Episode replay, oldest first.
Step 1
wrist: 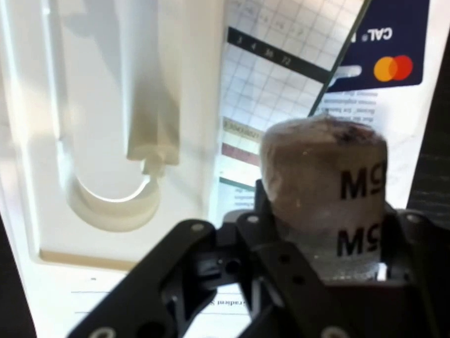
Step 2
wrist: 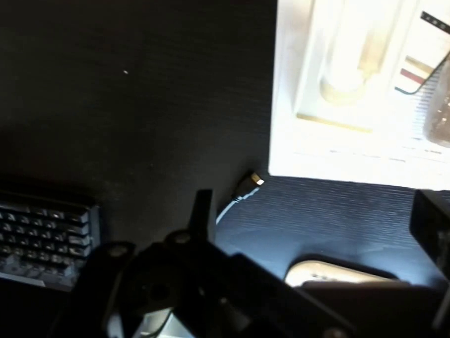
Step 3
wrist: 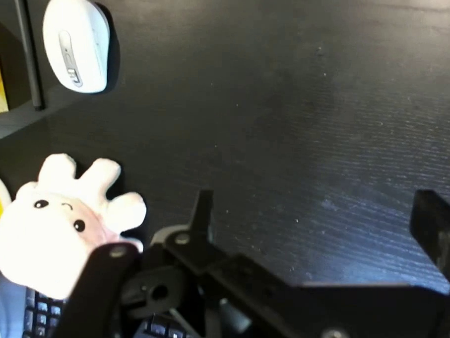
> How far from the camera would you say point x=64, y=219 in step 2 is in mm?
512
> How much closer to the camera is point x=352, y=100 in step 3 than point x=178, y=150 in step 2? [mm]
103
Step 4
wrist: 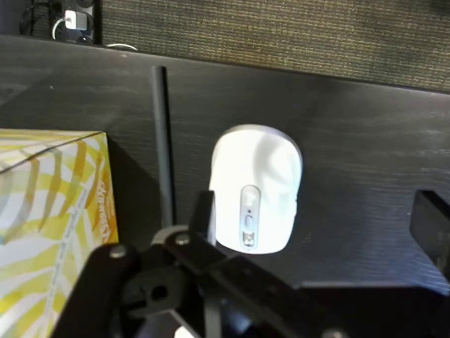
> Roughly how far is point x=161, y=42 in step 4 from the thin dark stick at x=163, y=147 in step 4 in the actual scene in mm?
780
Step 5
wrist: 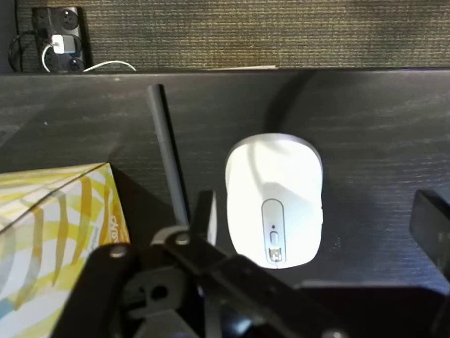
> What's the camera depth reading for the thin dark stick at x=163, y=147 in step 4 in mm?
264
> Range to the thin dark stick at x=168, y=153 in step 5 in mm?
243
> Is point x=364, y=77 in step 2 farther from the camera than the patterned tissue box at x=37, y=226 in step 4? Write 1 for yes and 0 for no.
1
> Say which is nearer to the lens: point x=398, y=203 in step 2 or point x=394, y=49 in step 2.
point x=394, y=49 in step 2
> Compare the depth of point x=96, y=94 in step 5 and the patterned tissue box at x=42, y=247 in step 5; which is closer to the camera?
patterned tissue box at x=42, y=247 in step 5
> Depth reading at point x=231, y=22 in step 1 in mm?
158
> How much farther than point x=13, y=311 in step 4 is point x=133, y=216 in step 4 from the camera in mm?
106
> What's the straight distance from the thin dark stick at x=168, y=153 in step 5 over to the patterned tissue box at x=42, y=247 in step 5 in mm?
93
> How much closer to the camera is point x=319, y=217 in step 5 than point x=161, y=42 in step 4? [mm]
746
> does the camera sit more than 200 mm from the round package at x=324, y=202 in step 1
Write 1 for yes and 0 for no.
0
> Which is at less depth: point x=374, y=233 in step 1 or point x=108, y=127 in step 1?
point x=374, y=233 in step 1
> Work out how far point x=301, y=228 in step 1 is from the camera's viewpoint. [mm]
132
